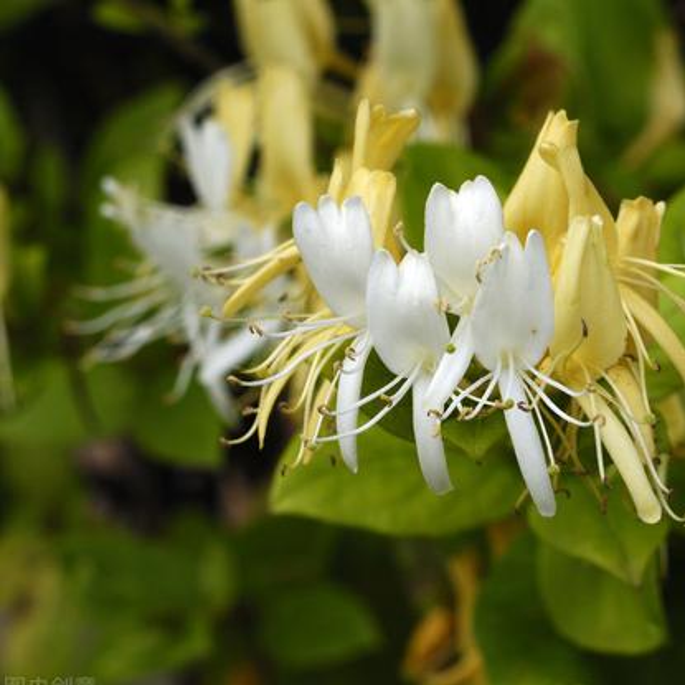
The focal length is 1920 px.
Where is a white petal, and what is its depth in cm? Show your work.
Position in the image: (527, 446)
Edge pixels: (505, 370), (548, 517)
Span in the image = sqrt((548 - 505)**2 + (517 - 370)**2) = 153 px
True span ~ 1.8 cm
Distance from the camera = focal length * true span / span in the image = 1920 * 1.8 / 153 = 22.6 cm
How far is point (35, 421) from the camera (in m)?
0.356
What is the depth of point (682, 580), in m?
0.283
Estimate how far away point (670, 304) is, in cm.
25.5
